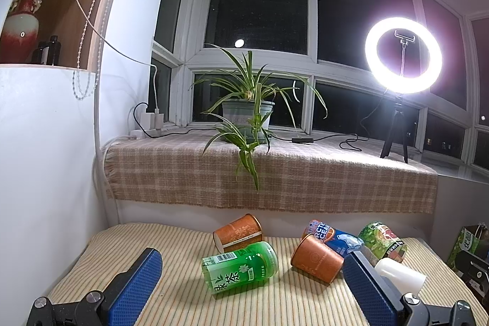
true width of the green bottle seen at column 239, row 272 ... 56 millimetres.
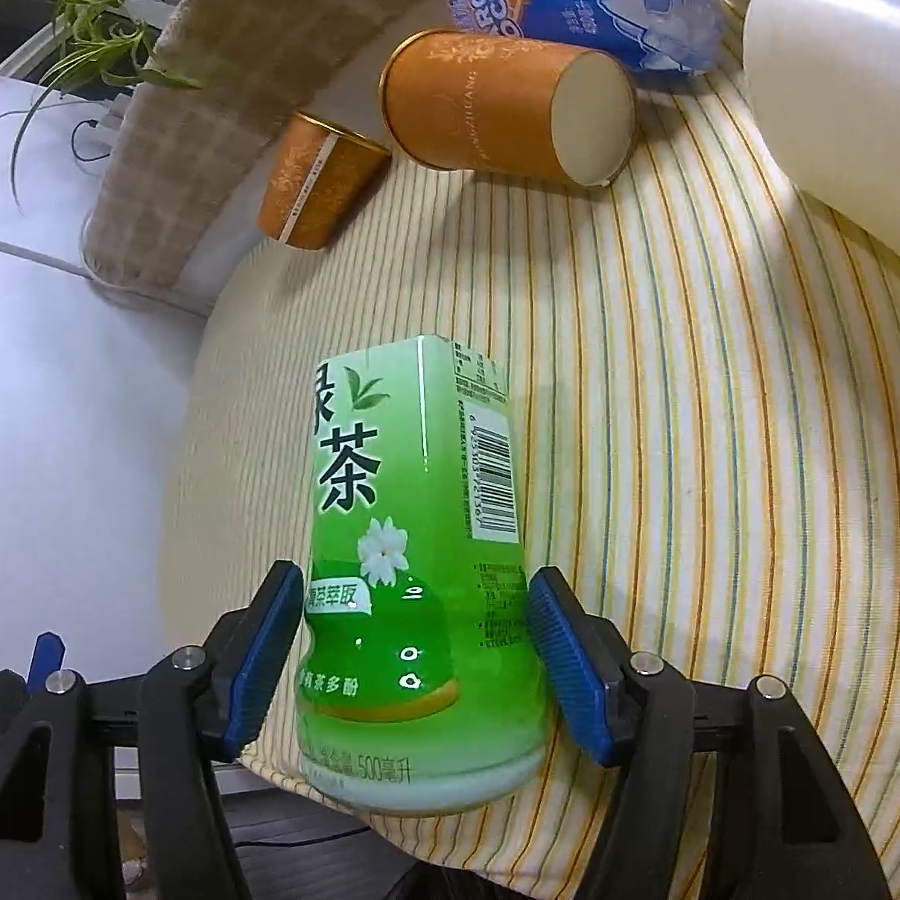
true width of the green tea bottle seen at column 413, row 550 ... 53 millimetres.
